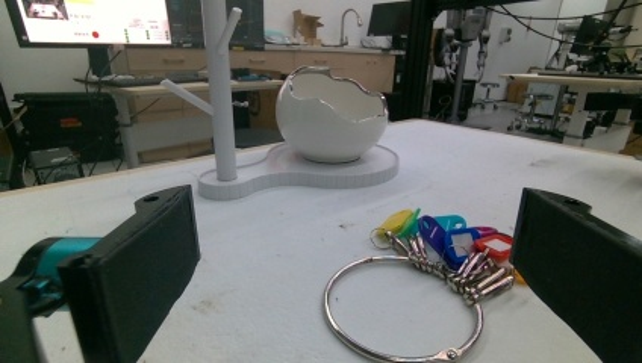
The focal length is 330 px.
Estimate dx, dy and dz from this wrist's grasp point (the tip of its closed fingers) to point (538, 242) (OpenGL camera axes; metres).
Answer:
(0.045, -0.008, 0.031)

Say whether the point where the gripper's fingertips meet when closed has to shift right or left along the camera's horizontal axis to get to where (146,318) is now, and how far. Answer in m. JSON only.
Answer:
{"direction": "left", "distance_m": 0.044}

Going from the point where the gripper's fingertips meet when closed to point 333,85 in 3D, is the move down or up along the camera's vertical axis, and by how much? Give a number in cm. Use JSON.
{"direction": "up", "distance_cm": 13.5}

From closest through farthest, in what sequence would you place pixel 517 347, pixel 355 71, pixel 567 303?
pixel 567 303 < pixel 517 347 < pixel 355 71

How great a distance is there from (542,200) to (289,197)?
264 mm

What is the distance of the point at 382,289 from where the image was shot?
203 millimetres

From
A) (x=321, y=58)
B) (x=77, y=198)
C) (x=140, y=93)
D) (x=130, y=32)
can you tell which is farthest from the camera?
(x=321, y=58)

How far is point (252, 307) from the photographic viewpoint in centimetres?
18.5

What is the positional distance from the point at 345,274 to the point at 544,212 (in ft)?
0.496

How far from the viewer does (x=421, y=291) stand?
20.2cm

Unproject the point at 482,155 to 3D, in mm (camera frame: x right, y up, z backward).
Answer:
(245, 41, -499)

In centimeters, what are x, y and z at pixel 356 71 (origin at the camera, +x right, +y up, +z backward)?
(32.4, 101.0, -301.5)

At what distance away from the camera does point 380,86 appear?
3340mm

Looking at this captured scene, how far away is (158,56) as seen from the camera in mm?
2138

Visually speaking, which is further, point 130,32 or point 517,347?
point 130,32

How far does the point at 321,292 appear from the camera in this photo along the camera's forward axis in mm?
199

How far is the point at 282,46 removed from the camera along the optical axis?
240.7 cm

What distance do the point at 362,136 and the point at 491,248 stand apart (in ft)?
0.617

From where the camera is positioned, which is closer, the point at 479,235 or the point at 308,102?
the point at 479,235

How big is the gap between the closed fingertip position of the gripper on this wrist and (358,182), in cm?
24.7

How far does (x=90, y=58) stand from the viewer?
1.473 meters

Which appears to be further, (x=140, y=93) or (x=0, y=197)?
(x=140, y=93)

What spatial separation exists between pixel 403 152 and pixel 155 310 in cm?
46.6

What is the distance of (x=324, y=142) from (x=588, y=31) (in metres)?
2.766

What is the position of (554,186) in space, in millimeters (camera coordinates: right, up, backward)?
(271, -6, -378)

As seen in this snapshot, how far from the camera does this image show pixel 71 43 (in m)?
1.315

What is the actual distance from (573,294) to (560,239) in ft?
0.039
